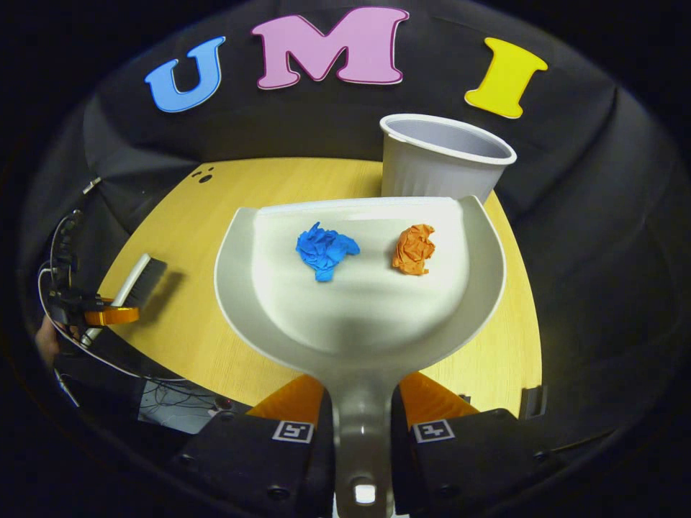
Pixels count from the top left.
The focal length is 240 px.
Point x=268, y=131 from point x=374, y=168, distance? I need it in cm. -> 31.2
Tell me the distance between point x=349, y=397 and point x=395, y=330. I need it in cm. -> 5.8
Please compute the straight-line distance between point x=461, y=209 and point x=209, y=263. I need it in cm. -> 43.9
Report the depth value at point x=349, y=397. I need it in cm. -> 9.5
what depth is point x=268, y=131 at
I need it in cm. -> 49.9
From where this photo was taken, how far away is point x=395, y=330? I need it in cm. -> 13.7
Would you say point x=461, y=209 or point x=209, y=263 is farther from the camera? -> point x=209, y=263
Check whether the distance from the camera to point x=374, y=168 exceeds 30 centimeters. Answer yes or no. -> yes
